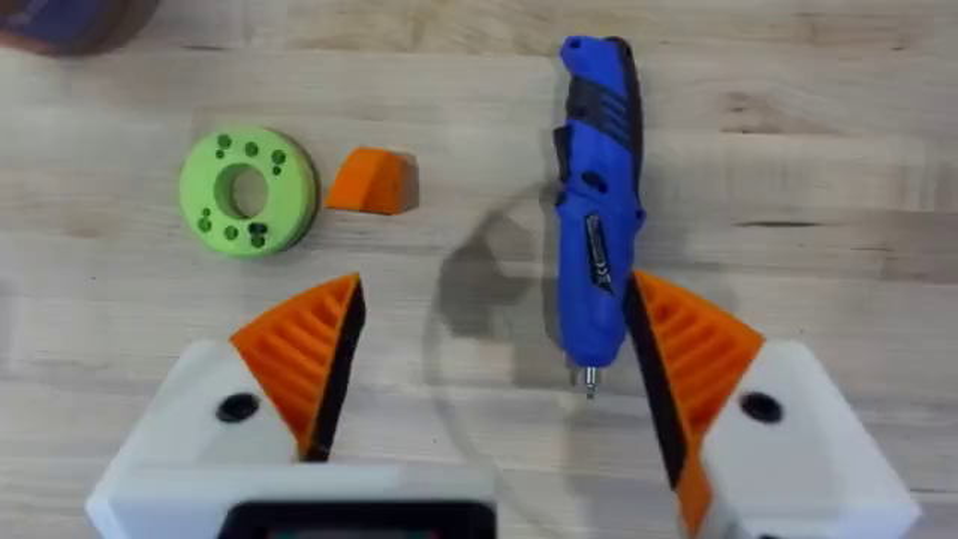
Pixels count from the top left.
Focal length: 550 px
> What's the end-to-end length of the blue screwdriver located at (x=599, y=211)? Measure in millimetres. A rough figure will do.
200
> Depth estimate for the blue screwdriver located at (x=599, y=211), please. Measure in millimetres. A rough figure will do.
329
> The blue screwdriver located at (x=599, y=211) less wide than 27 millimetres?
no
